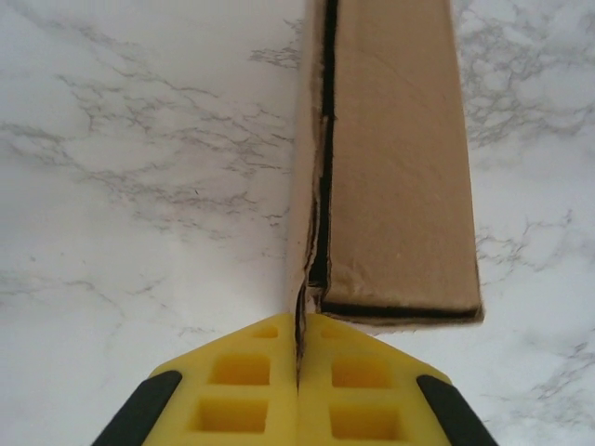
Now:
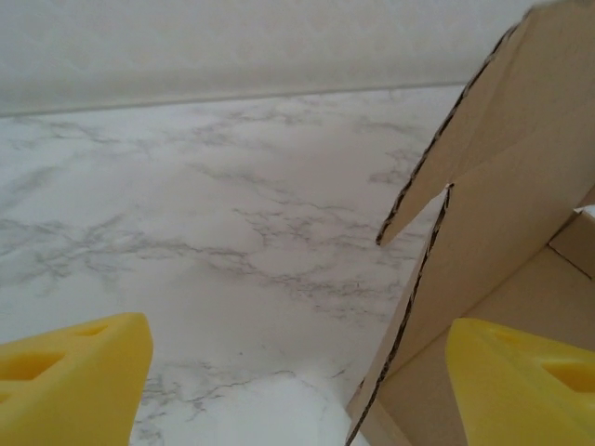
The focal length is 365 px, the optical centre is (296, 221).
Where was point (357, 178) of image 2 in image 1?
[236, 53]
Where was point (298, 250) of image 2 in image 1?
[132, 141]
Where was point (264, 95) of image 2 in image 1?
out of view
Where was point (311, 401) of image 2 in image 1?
[105, 316]
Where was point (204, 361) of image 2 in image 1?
out of view
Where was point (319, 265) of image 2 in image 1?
[154, 163]
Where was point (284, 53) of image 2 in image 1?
out of view
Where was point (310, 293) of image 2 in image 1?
[133, 196]
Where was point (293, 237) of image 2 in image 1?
[129, 123]
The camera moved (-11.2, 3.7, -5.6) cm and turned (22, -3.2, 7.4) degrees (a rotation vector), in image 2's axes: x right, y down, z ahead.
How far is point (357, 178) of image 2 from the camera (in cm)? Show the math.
Match in image 1: (236, 53)
Lens distortion: small
Corrected for the turn = (236, 53) rotated by (-22, 3.2, -7.4) degrees = (251, 211)
Disparity in x = 251 - 357 = -106 px
Pixels from centre = 251 - 296 = -45 px
Depth = (focal length × move right - pixels from centre × move ahead) / disparity = (365 × (-11.2) - (-45) × (-5.6)) / (-106) = (-4088 - 252) / (-106) = -4340 / (-106) = 40.9 cm
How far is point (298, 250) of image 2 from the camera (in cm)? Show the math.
Match in image 1: (132, 141)
Lens distortion: small
Corrected for the turn = (132, 141) rotated by (-22, 3.2, -7.4) degrees = (156, 303)
Disparity in x = 156 - 298 = -142 px
Pixels from centre = 156 - 296 = -140 px
Depth = (focal length × move right - pixels from centre × move ahead) / disparity = (365 × (-11.2) - (-140) × (-5.6)) / (-142) = (-4088 - 784) / (-142) = -4872 / (-142) = 34.3 cm
